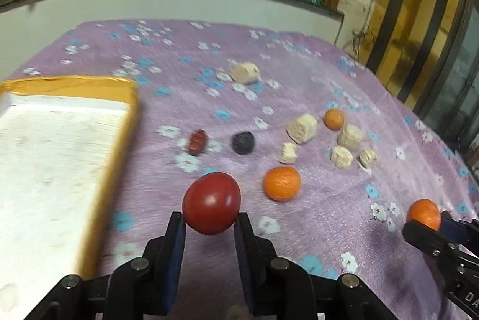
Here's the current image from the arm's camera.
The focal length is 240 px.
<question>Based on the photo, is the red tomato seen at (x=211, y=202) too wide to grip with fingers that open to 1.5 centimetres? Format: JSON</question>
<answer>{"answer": true}</answer>
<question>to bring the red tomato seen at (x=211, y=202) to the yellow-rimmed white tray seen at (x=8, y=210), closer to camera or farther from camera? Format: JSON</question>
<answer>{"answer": "farther"}</answer>
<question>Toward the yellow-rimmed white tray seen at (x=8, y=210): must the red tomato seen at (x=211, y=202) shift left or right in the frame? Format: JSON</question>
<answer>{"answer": "left"}</answer>
